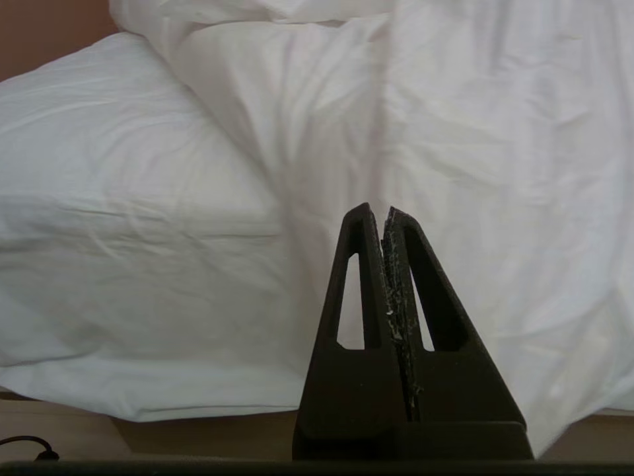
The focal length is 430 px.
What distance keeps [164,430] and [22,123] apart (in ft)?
1.614

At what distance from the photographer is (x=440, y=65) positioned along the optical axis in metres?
0.233

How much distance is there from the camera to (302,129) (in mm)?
313

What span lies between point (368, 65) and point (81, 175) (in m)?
0.296

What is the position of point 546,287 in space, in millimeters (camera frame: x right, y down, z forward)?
(101, 22, 180)

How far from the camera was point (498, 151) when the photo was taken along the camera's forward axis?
195mm

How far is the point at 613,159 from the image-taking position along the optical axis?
203mm

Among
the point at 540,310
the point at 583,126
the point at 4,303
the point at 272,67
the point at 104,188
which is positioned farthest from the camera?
the point at 4,303

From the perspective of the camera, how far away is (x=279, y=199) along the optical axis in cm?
37.0

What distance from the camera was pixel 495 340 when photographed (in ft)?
0.583

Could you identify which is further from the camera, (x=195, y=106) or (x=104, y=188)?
(x=195, y=106)

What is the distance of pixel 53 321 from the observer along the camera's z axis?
19.60 inches

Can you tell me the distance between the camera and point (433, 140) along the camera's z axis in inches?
8.09

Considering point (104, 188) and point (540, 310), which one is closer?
point (540, 310)

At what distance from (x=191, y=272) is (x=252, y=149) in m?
0.136

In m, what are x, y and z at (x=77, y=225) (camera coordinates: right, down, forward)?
(-0.226, -0.012, 0.422)

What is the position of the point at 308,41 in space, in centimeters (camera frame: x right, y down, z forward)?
(-0.8, -17.6, 38.4)

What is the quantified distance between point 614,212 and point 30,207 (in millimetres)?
477

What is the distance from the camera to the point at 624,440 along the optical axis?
44.1 cm

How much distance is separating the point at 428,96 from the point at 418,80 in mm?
14

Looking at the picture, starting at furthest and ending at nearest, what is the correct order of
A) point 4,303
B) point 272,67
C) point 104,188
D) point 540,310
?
1. point 4,303
2. point 104,188
3. point 272,67
4. point 540,310

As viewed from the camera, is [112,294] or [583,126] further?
[112,294]

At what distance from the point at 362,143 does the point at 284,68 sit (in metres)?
0.154
